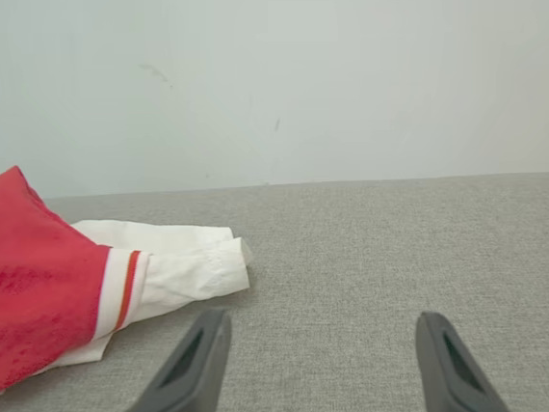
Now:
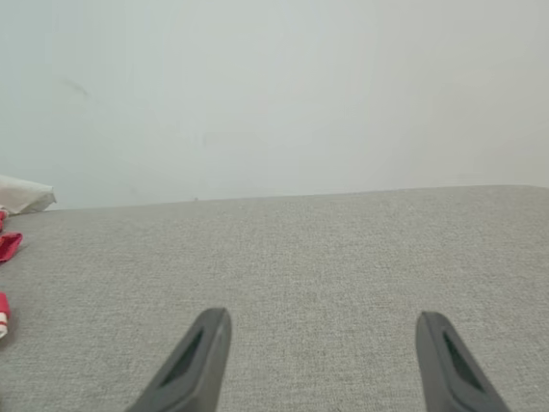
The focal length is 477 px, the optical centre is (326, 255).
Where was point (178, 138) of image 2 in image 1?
[252, 122]
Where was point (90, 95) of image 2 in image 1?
[168, 79]
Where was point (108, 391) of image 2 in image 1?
hidden
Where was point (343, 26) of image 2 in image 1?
[423, 4]
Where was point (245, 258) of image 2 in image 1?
[336, 242]
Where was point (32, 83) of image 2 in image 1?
[113, 68]
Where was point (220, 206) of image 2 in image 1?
[302, 190]
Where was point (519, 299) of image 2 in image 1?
out of view
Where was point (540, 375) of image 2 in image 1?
out of view
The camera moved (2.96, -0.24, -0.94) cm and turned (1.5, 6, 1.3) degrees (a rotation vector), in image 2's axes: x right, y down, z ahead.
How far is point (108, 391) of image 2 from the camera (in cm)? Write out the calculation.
Same point in image 1: hidden, so can't triangulate
Depth ≈ 22.9 cm
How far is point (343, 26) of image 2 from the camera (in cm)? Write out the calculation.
Same point in image 1: (423, 4)
Lens distortion: small
With the camera's turn undone = (423, 4) rotated by (-1.5, -6, -1.3) degrees = (366, 22)
Parallax in x = 366 - 343 = 23 px
Pixels from centre = 366 - 326 = 40 px
Depth = (focal length * move right - pixels from centre * move ahead) / parallax = (477 * 2.96 - 40 * (-0.94)) / 23 = (1411.92 - (-37.6)) / 23 = 1449.52 / 23 = 63.0 cm
